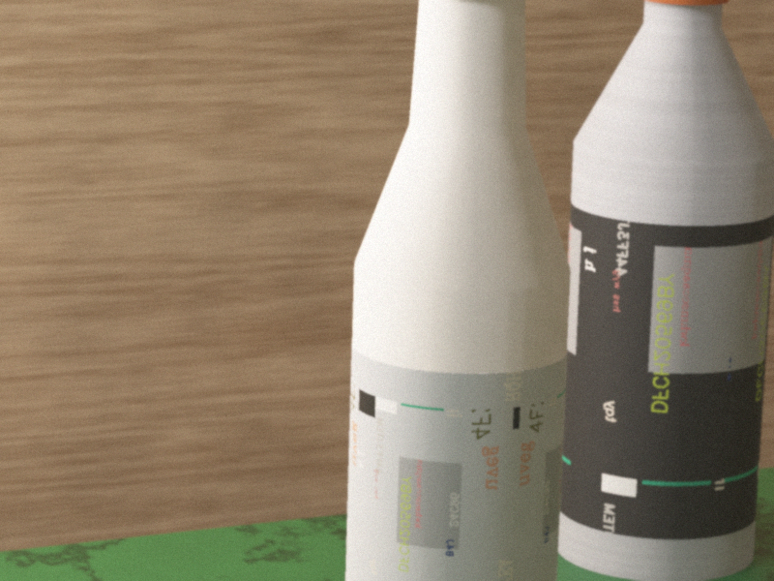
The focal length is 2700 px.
### Tell me the distance from the viewpoint to the spot at (768, 456). Tell me briefly.
143.6 centimeters.

### Check which of the spot at (261, 231) and the spot at (760, 261) is farther from the camera. Tell me briefly.
The spot at (261, 231) is more distant.

### From the camera, how far is the spot at (649, 578)? Tell me briefly.
Its depth is about 91.7 centimeters.

### So how far away from us is the spot at (677, 410) in this picture? Tell me briefly.
The camera is 90.3 centimeters from the spot at (677, 410).

### What's the straight distance from the spot at (680, 382) over to the spot at (631, 543)? Tell me briefly.
The distance is about 5.9 centimeters.

### How far would I have to move to get from the spot at (760, 261) to the spot at (649, 578) in a straight line? Tell me briefly.
It comes to 11.4 centimeters.

### how far away is the spot at (680, 382) from the camera in this shot
Tell me briefly.
90.1 centimeters from the camera.

